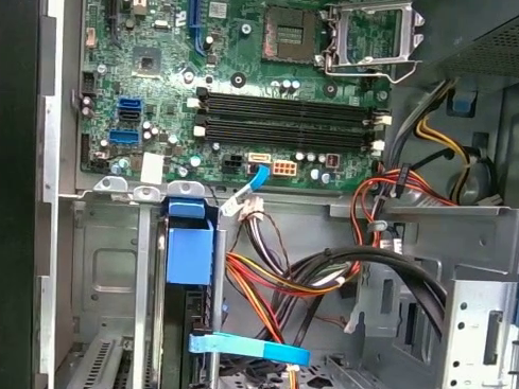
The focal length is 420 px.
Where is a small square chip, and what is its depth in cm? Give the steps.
Location: (291, 28)
Edges: (264, 32), (316, 37)
Size in the image = √((316 − 264)² + (37 − 32)²) = 52 px
True size ≈ 4.2 cm
Depth = focal length × true size / size in the image = 420 × 4.2 / 52 = 33.9 cm
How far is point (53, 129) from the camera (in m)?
0.178
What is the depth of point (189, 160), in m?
0.331
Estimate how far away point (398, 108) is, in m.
0.355
